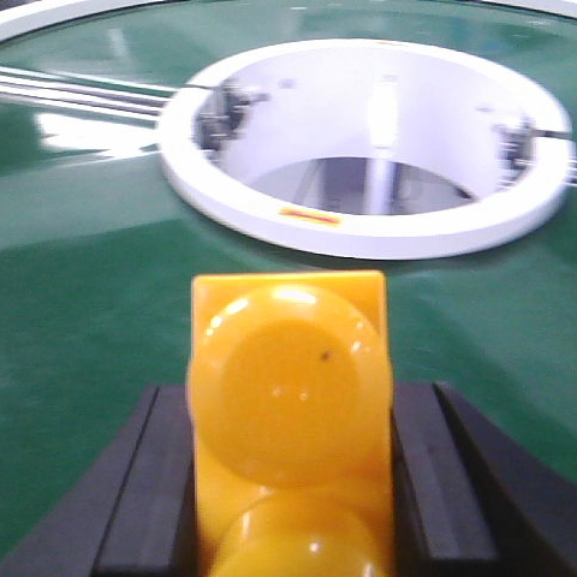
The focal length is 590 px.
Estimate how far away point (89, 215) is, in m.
0.735
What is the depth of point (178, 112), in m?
0.877
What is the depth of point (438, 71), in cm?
111.1
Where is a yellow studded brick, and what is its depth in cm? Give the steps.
Position in the image: (290, 398)
Edges: (193, 425), (392, 424)
Apparent size = √((392 - 193)² + (425 - 424)²) = 199 px
Actual size ≈ 3.3 cm
Distance = focal length · actual size / apparent size = 590 · 3.3 / 199 = 9.8 cm
